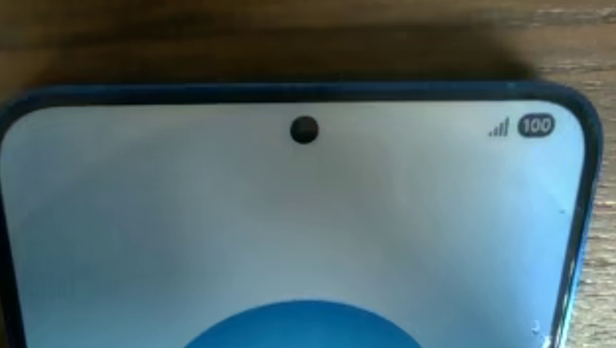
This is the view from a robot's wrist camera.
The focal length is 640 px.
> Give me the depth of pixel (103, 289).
79 millimeters
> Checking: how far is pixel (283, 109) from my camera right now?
77 millimeters
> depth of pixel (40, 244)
77 millimeters
